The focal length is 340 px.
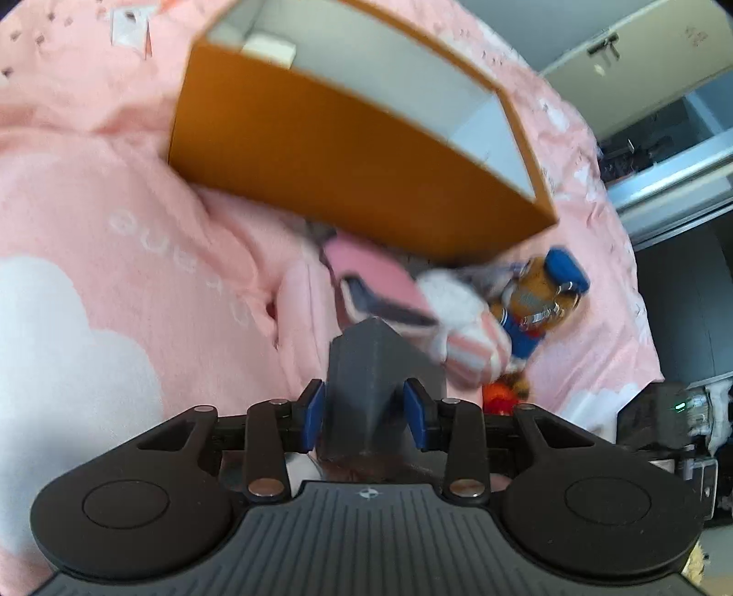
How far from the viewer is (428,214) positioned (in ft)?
0.82

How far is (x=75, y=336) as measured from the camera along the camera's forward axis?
0.252ft

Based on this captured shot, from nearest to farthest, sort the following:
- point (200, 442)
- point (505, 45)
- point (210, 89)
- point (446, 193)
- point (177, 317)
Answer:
point (200, 442) → point (177, 317) → point (210, 89) → point (446, 193) → point (505, 45)

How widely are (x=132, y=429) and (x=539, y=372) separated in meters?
0.33

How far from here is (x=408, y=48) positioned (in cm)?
29.1

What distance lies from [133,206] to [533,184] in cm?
31.5

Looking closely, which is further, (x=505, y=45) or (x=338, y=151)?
(x=505, y=45)

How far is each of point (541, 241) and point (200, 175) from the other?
318mm

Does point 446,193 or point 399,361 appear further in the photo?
point 446,193

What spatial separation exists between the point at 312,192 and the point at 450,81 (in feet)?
0.82

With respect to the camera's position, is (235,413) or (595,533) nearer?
(595,533)

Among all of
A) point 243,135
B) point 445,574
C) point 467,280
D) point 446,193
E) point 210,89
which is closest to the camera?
point 445,574

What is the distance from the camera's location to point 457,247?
29.0 centimetres

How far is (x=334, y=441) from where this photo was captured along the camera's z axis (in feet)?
0.41

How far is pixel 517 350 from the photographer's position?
278mm

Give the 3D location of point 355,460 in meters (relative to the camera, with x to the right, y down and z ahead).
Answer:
(-0.005, 0.059, 0.121)

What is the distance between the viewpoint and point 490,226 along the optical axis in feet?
0.85

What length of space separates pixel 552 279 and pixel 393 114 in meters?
0.17

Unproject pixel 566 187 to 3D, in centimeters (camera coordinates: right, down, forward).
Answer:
(45.4, -27.1, 64.8)

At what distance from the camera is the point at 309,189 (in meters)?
0.22

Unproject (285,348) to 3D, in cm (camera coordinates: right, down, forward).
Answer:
(-5.1, 2.6, 20.6)

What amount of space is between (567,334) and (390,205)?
216 mm

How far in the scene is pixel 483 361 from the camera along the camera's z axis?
0.25 meters
